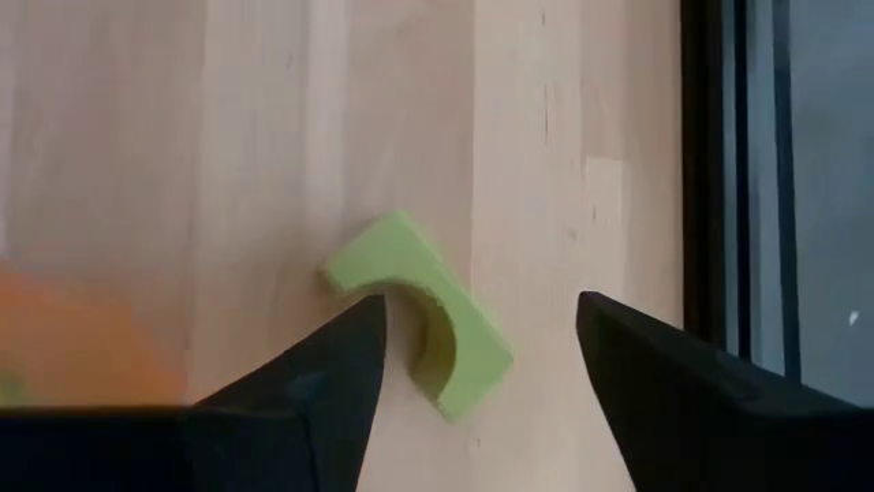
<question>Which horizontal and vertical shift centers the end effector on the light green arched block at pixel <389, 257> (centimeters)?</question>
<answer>2.5 centimetres to the left; 0.7 centimetres up</answer>
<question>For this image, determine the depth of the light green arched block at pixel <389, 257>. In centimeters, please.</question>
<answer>approx. 13.0 centimetres</answer>
